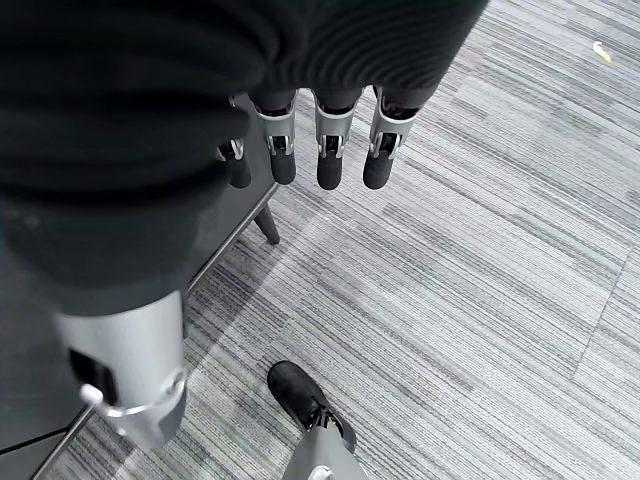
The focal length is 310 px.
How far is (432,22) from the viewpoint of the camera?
0.06m

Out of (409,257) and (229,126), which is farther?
(409,257)

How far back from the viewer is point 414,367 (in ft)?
1.83

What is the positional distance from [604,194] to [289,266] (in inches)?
26.21

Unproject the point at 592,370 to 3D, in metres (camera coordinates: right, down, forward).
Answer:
(0.498, 0.200, 0.545)

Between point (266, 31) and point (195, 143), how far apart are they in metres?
0.02

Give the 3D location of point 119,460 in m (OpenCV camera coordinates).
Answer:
(-0.318, 0.352, 0.540)

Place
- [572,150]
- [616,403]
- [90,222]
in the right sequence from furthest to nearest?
[572,150] → [616,403] → [90,222]

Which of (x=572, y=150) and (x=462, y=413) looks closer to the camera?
(x=462, y=413)

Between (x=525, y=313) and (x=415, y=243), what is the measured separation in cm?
22.9

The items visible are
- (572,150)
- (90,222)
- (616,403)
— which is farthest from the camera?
(572,150)

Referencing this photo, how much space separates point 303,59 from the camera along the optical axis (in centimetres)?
6.7

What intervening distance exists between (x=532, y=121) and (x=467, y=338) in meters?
0.53

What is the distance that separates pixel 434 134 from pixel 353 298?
427 mm

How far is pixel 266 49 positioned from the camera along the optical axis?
61 mm

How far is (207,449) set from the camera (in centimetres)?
53.9

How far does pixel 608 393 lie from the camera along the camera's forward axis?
0.53 m

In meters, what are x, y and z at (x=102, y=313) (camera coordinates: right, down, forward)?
(-0.053, 0.015, 0.082)

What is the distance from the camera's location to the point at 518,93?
0.74m

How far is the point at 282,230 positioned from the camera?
65.3cm

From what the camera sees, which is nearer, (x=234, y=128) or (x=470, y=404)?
(x=234, y=128)

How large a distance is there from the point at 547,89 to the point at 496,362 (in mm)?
653

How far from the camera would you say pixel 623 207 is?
2.091 ft
